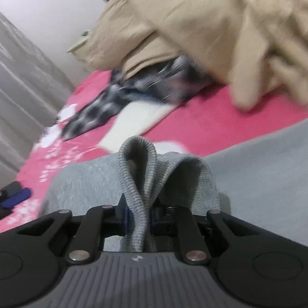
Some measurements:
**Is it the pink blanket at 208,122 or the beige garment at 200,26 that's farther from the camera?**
pink blanket

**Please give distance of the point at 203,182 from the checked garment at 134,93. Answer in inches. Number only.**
11.1

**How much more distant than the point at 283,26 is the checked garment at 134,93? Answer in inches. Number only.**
8.1

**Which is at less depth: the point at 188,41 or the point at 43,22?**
point at 188,41

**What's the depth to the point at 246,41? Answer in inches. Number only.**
7.8

